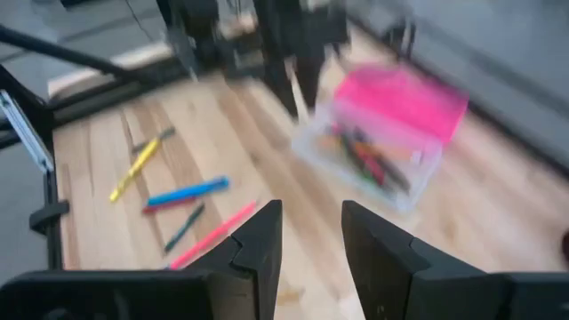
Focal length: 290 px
Should you shift left or right to be lined up with the long pink pen near (220, 229)? Reply in plain English.
Answer:
I'd say left.
Should you shift left or right to be lined up with the dark pen near (194, 216)? Reply in plain English.
Answer:
I'd say left.
The dark pen near (194, 216) relative to the end effector axis, up/down, as seen from the wrist camera? I need it in centimetres. Reply in plain English.
Answer:
Go 18.2 cm down.
What advance is still needed to bring the fingertips level with the long pink pen near (220, 229)? I need it in centimetres. Reply in plain English.
Answer:
Approximately 27.6 cm.
Which vertical adjustment, up or down in the camera picture, aims the jaws straight at the long pink pen near (220, 229)? Reply in plain English.
Answer:
The gripper should go down.
